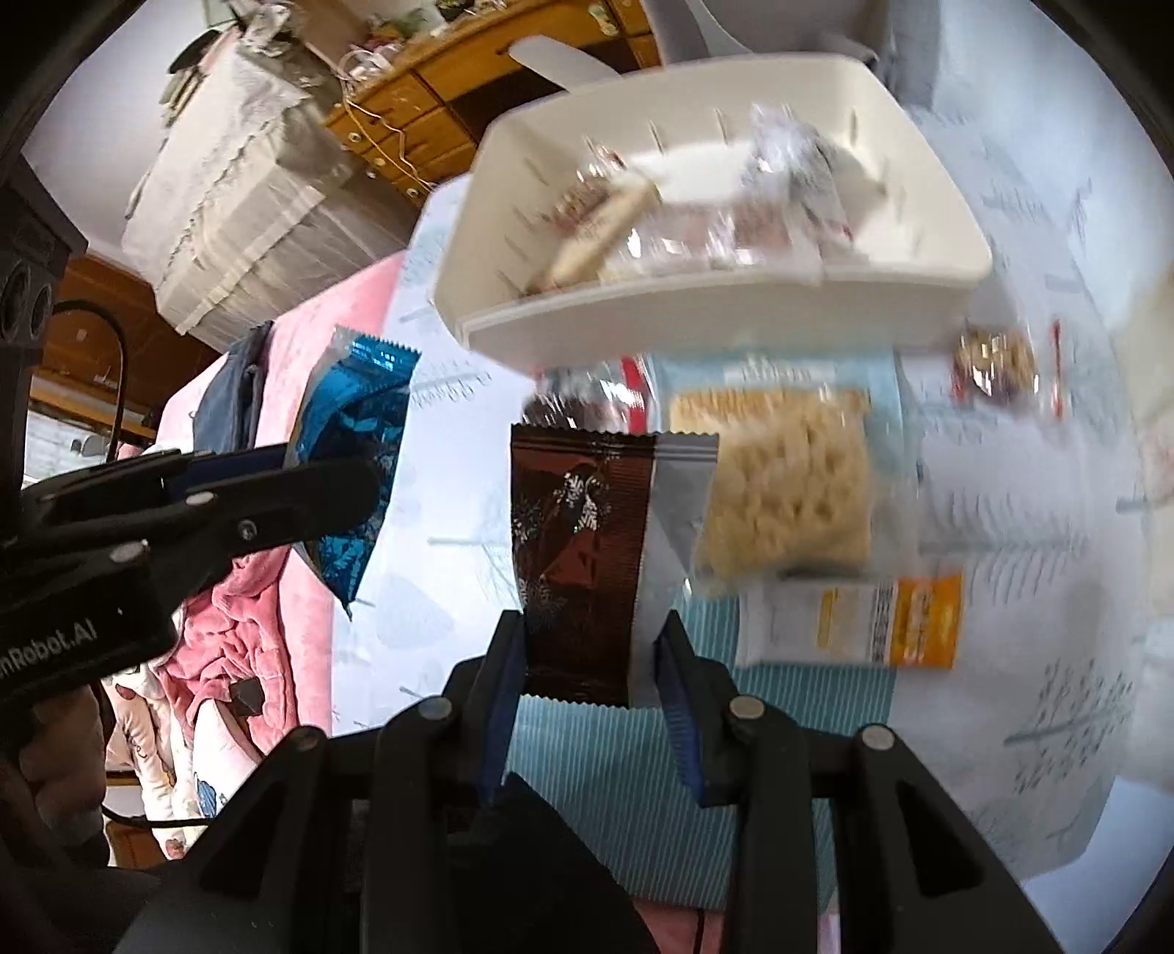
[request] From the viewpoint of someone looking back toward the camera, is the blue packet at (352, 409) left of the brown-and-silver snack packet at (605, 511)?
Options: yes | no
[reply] no
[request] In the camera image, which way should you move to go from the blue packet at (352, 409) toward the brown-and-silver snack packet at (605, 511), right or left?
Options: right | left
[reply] right
